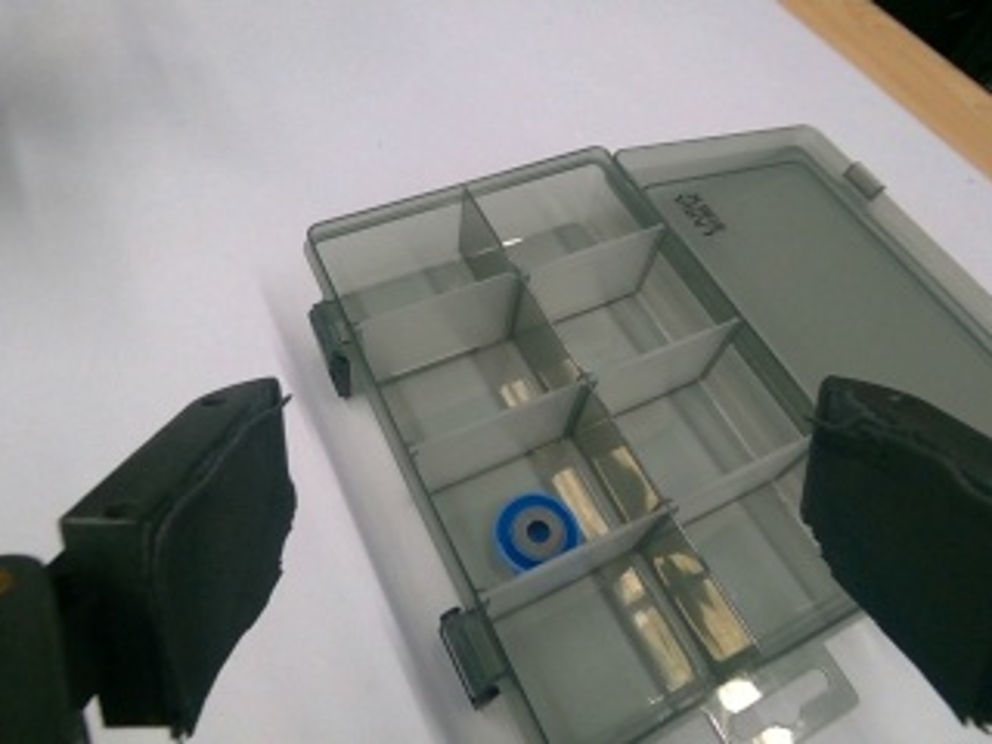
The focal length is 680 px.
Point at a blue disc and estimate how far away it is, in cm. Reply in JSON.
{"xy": [537, 534], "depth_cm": 22.9}
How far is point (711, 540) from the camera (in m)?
0.239
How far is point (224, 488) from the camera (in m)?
0.074
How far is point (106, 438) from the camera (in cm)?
23.9
